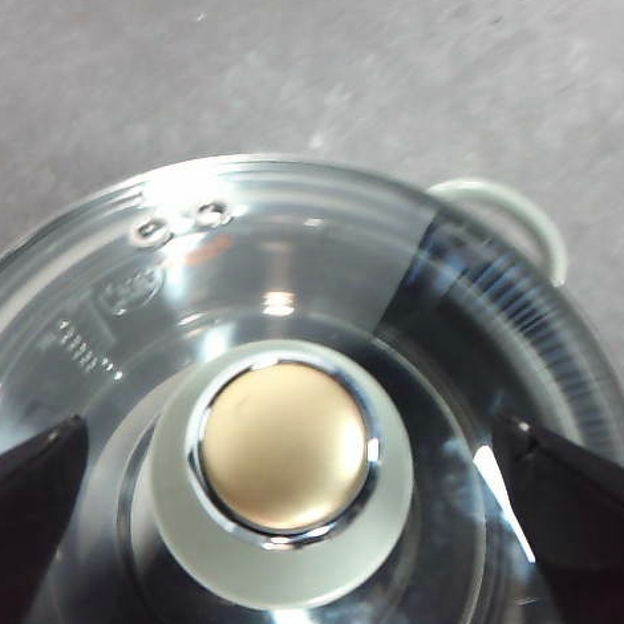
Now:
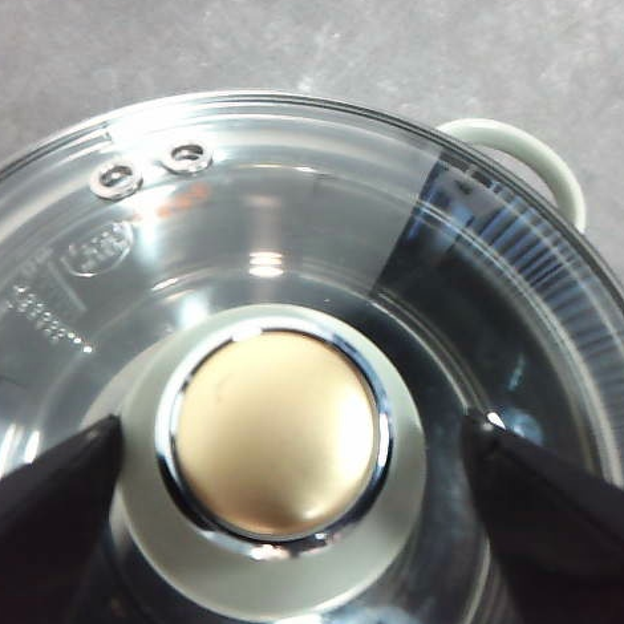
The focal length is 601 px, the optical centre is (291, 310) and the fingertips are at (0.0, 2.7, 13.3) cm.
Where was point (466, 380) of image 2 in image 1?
[462, 411]
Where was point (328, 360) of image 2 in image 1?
[330, 387]
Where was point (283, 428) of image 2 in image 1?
[291, 441]
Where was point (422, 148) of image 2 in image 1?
[421, 205]
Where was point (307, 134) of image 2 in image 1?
[317, 193]
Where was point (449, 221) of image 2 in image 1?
[445, 269]
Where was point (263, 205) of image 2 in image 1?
[277, 252]
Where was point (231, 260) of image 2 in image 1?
[249, 300]
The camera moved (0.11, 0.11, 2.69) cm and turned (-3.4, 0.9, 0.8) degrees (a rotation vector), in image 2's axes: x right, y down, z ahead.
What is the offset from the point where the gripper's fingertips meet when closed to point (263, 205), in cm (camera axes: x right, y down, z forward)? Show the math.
In image 1: (277, 252)
Lens distortion: small, but the shift is too small to rely on once the turn is undone
Estimated depth ≈ 21.7 cm
Right of the camera = (x − centre x) × depth / focal length = (263 − 291) × 21.7 / 601 = -1.0 cm
Down from the camera = (y − centre y) × depth / focal length = (205 − 310) × 21.7 / 601 = -3.8 cm
Offset = (right, down, depth) − fingertips = (-1.0, -3.8, 21.7) − (0.0, 2.7, 13.3) = (-1.0, -6.5, 8.4) cm
Is that point where the fingertips would close? no
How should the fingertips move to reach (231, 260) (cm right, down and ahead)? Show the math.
In image 1: (249, 300)
Lens distortion: small
Corrected for the turn = (249, 300) rotated by (3.4, -0.9, -0.8) degrees = (239, 265)
Shift in x = 239 − 231 = 8 px, too small to triangulate
Estimated depth ≈ 23.0 cm
Right of the camera = (x − centre x) × depth / focal length = (231 − 291) × 23.0 / 601 = -2.3 cm
Down from the camera = (y − centre y) × depth / focal length = (260 − 310) × 23.0 / 601 = -1.9 cm
Offset = (right, down, depth) − fingertips = (-2.3, -1.9, 23.0) − (0.0, 2.7, 13.3) = (-2.3, -4.6, 9.7) cm
Is that point where the fingertips would close? no
